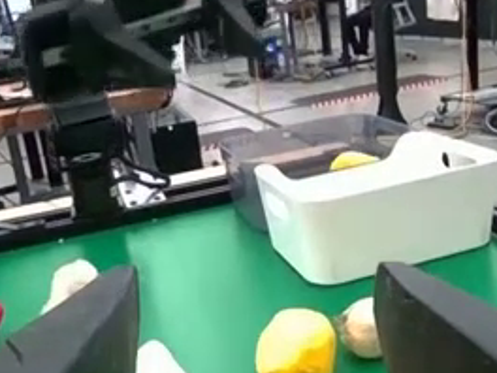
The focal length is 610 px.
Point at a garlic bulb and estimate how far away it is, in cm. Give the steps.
Pixel: (354, 323)
Endpoints: (352, 304), (361, 356)
Size in pixels = sqrt((361 - 352)**2 + (356 - 304)**2) = 53 px
True size ~ 3.5 cm
Distance = focal length * true size / size in pixels = 610 * 3.5 / 53 = 40.3 cm
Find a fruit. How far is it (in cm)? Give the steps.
Pixel: (296, 343)
Endpoints: (256, 354), (334, 354)
Size in pixels = 334 - 256 = 78 px
True size ~ 4.9 cm
Distance = focal length * true size / size in pixels = 610 * 4.9 / 78 = 38.3 cm
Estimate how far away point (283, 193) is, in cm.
54.4
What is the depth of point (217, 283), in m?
0.57
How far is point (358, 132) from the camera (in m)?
0.79
